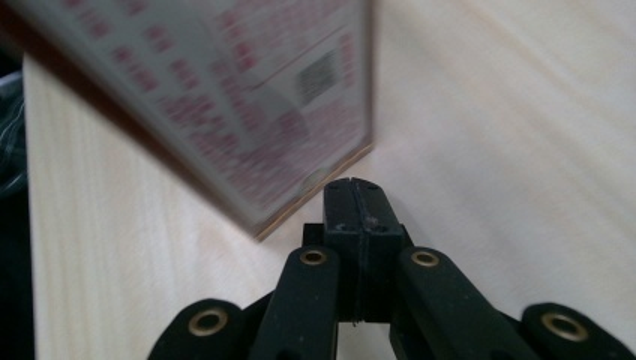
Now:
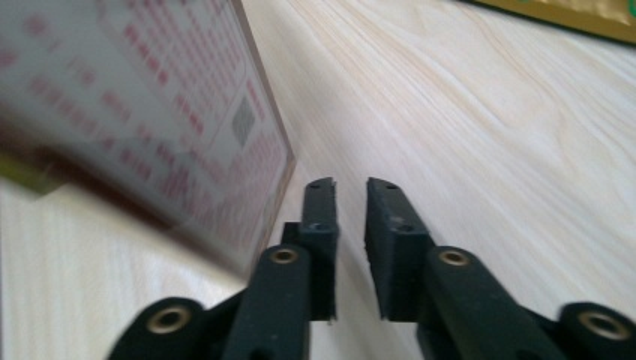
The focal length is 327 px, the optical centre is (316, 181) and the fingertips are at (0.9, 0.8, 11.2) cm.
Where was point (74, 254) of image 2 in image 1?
[105, 205]
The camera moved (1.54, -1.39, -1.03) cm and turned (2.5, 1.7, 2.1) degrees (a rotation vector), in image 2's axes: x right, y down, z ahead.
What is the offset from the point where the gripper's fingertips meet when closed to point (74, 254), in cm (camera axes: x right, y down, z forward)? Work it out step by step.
Same point in image 1: (105, 205)
Lens distortion: small
With the camera's turn undone = (105, 205) rotated by (-2.5, -1.7, -2.1) degrees = (91, 228)
Parallax in y = 228 - 254 = -26 px
Pixels from centre = 228 - 181 = 47 px
Depth = (focal length × move down - pixels from centre × move ahead) / parallax = (327 × (-1.39) - 47 × (-1.03)) / (-26) = (-454.53 - (-48.41)) / (-26) = -406.12 / (-26) = 15.6 cm
Right of the camera ≈ -11.7 cm
Down from the camera ≈ 3.6 cm
From the fingertips = (right, down, depth) - fingertips = (-11.7, 3.6, 15.6) - (0.9, 0.8, 11.2) = (-12.6, 2.8, 4.4) cm
Would the fingertips close on that exact spot? no
